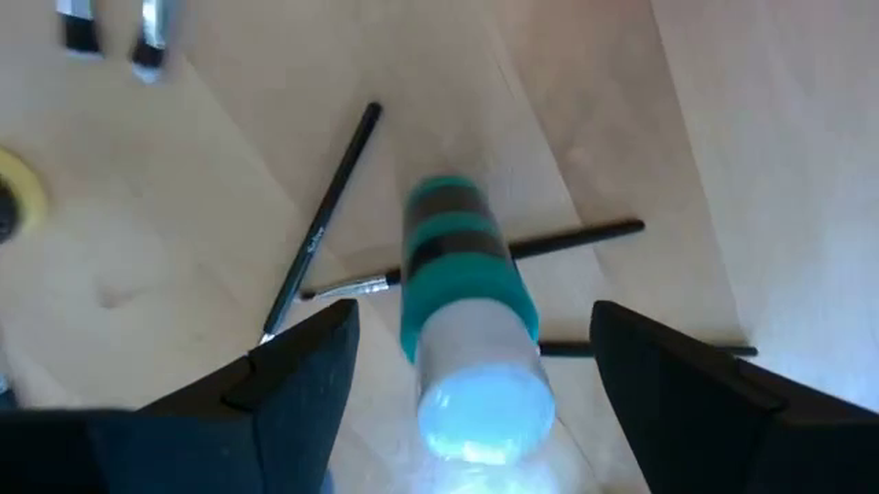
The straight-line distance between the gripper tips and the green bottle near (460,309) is 15 mm.
